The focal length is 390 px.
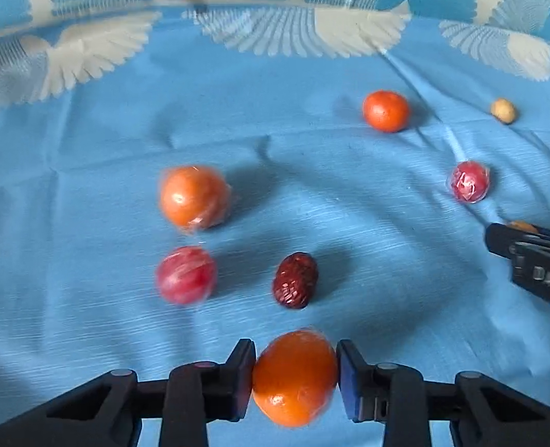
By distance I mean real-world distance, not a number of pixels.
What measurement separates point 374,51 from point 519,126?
6.83 inches

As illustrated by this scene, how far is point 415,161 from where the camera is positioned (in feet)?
0.893

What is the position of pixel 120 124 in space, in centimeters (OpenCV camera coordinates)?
(-12.2, -7.9, 27.8)

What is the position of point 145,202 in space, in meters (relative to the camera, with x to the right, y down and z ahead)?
(-0.082, -0.014, 0.233)

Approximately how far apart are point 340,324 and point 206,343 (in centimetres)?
6.9

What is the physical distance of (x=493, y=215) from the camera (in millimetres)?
246

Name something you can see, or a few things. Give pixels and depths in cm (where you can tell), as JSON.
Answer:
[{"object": "small pale round fruit", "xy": [503, 110], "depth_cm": 31.6}, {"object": "wrapped red fruit", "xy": [186, 274], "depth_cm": 18.1}, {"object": "blue cloth", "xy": [52, 221], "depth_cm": 22.0}, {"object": "dried red date", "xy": [295, 280], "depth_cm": 19.1}, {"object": "brown fruit", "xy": [521, 225]}]

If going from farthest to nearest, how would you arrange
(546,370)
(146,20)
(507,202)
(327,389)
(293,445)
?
(146,20) → (507,202) → (546,370) → (293,445) → (327,389)

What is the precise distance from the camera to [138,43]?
0.353 metres

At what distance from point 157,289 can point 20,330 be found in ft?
0.284

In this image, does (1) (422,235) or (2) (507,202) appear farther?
(2) (507,202)

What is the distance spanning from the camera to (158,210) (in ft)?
0.753

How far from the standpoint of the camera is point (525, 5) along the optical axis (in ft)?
1.493

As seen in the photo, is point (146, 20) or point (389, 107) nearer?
point (389, 107)

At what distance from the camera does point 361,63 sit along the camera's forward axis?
0.356 m

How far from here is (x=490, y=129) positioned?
30.8 cm

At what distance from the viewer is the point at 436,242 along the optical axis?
0.748 feet

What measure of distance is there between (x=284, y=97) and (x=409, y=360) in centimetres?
22.5
